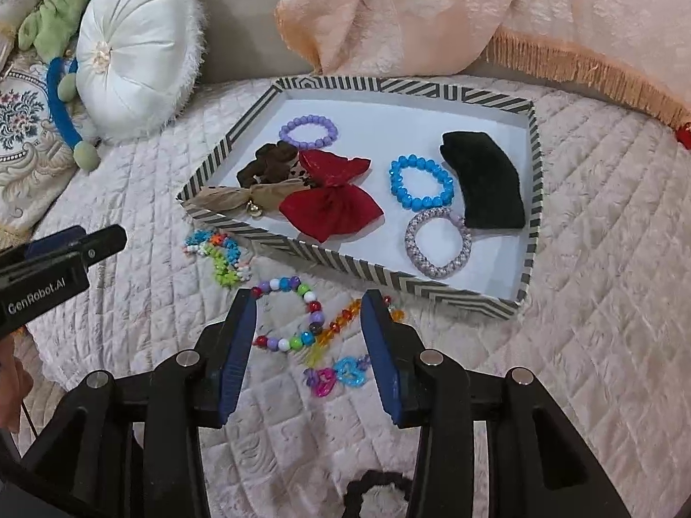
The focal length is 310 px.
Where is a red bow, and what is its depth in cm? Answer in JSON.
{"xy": [332, 208], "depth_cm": 25.4}
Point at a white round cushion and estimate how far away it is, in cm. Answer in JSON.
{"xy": [138, 50], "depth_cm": 42.2}
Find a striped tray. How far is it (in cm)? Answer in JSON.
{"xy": [493, 286], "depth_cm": 19.6}
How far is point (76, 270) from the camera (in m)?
0.12
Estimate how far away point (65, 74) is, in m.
0.54
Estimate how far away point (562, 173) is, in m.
0.23
